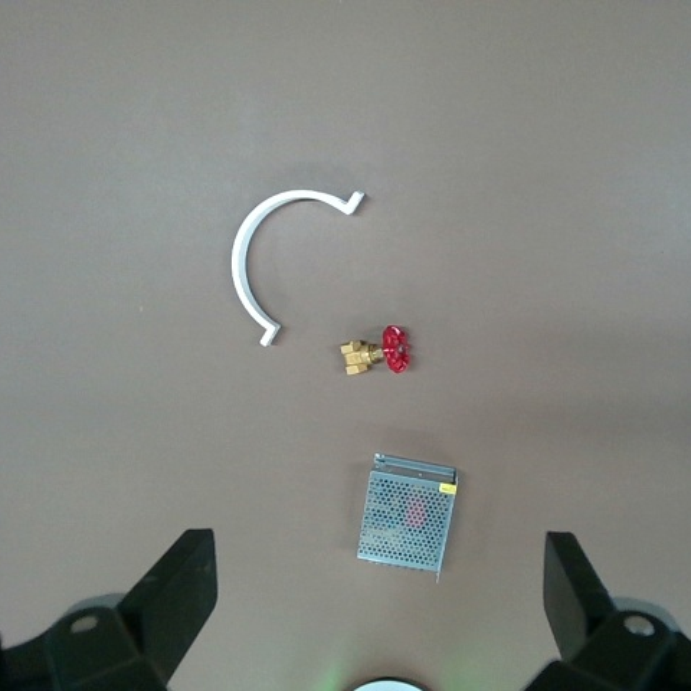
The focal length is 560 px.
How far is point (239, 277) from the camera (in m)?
0.610
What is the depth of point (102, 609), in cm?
11.1
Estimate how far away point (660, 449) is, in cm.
64.7
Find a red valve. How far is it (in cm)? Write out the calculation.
Location: (396, 346)
Opposite edges: (395, 327), (395, 372)
Size in pixels = 372 − 327 = 45 px
True size ≈ 4.8 cm
Depth = focal length × true size ÷ size in pixels = 560 × 4.8 ÷ 45 = 59.7 cm
